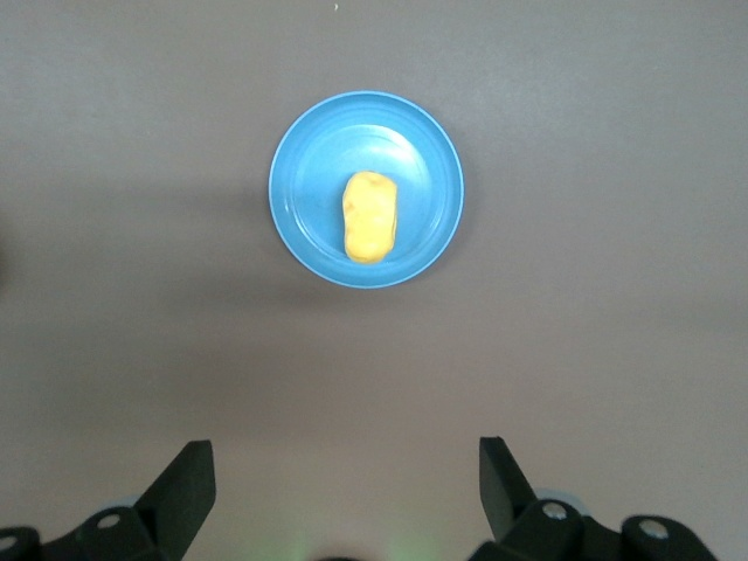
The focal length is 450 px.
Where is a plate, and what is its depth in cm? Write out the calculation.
Pixel: (354, 131)
Opposite edges: (366, 91), (366, 288)
Apparent span = 288 - 91 = 197 px
Actual span ≈ 19.8 cm
Depth = focal length × actual span / apparent span = 450 × 19.8 / 197 = 45.2 cm
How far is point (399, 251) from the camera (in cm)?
48.8
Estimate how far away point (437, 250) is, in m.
0.48
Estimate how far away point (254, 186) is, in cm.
48.1
